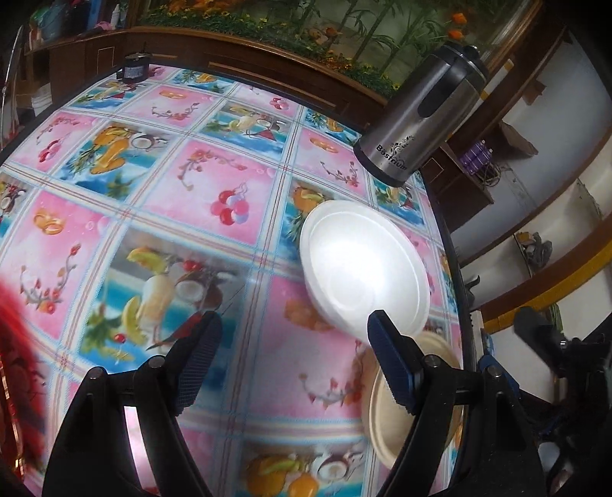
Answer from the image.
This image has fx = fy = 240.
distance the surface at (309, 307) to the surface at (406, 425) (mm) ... 182
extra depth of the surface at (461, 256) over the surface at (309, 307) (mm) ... 1108
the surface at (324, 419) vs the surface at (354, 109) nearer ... surface at (324, 419)
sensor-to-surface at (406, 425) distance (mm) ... 186
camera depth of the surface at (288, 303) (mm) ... 212
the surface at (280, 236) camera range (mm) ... 246
